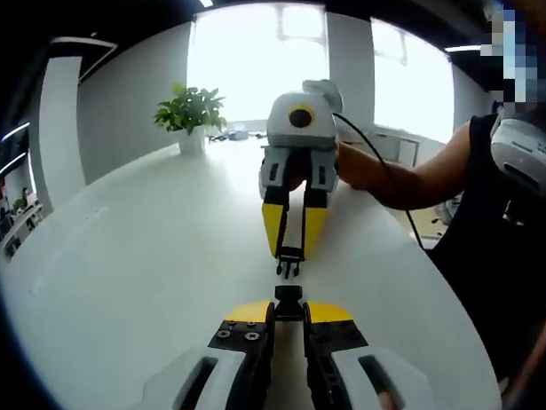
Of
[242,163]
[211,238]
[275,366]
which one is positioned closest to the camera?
[275,366]

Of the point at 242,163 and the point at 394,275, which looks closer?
the point at 394,275

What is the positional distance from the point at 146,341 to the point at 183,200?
263mm

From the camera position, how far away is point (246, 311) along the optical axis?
9.0 cm

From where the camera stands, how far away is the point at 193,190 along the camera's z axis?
1.185 ft

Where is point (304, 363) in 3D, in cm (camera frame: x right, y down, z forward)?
(1.8, 9.9, 8.6)

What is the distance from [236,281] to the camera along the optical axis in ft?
0.50

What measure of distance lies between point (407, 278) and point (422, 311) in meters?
0.04

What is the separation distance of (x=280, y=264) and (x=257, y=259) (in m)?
0.03

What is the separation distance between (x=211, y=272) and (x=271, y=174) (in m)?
0.12

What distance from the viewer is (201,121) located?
30.15 inches

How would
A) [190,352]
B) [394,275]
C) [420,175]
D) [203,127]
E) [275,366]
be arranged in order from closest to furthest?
1. [190,352]
2. [275,366]
3. [394,275]
4. [420,175]
5. [203,127]

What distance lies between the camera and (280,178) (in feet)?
0.63

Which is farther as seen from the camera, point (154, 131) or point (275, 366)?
point (154, 131)

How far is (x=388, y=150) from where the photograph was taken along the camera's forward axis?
2053 millimetres

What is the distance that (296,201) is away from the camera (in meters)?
0.30

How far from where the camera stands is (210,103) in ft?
2.51

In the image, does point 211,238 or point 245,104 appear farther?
point 245,104

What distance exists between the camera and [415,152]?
1957 mm

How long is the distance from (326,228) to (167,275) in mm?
190

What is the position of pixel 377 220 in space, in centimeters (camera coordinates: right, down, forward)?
(14.9, 2.1, 23.9)

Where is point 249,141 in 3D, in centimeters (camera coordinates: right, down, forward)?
(-13.4, -36.1, 102.7)

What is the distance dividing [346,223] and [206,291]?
0.19 m
